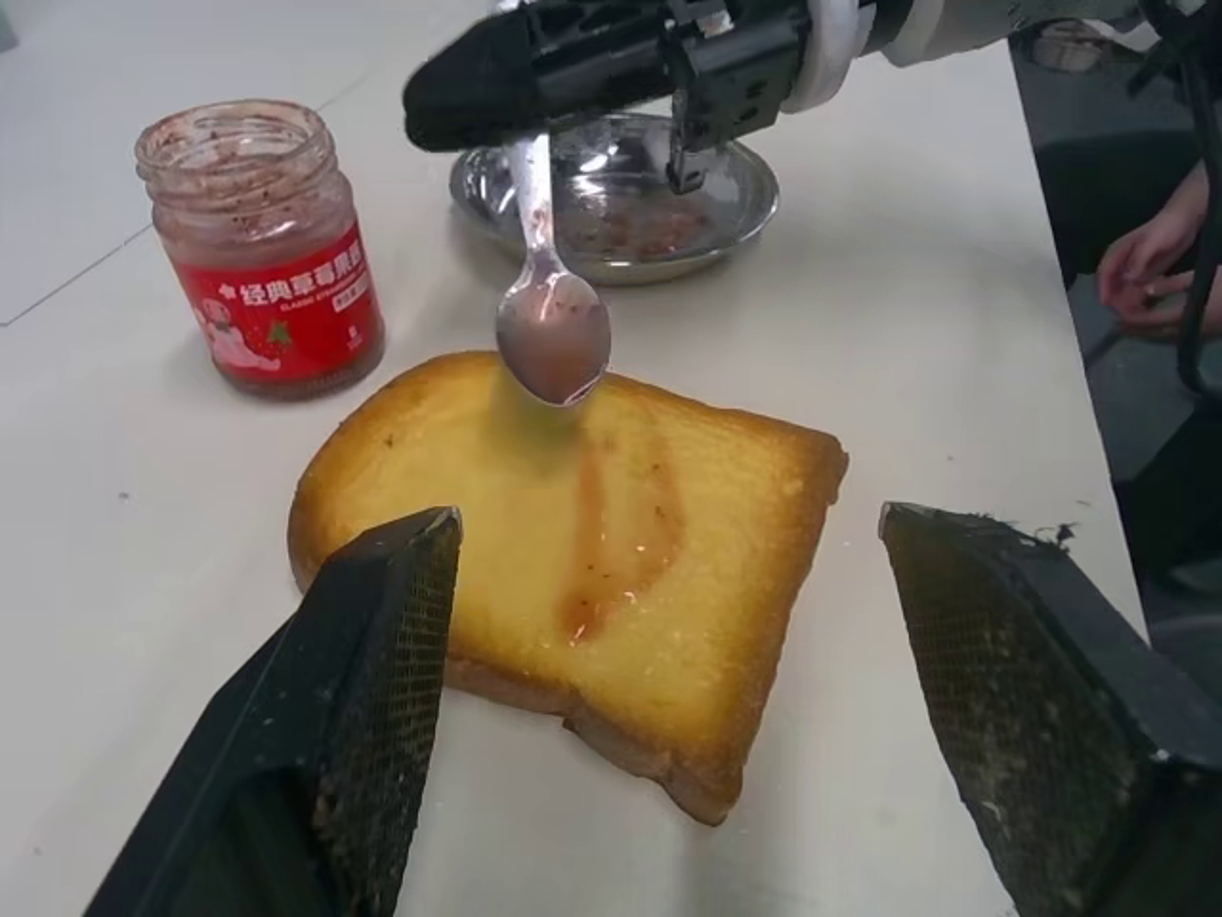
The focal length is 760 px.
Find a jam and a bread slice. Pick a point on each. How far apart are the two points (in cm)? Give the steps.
Jam: at (256, 224), depth ≈ 20.9 cm
Bread slice: at (642, 524), depth ≈ 19.2 cm
Difference in the image plane ≈ 13.5 cm
Depth difference = 20.9 - 19.2 = 1.7 cm
Distance = √(difference in the image plane² + depth difference²) = √(13.5² + 1.7²) = 13.6 cm
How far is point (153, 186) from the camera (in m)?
0.201
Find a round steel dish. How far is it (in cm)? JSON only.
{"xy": [625, 230], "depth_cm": 32.5}
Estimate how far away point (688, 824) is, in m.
0.161
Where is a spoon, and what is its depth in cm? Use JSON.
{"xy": [554, 323], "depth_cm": 18.3}
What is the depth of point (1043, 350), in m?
0.277
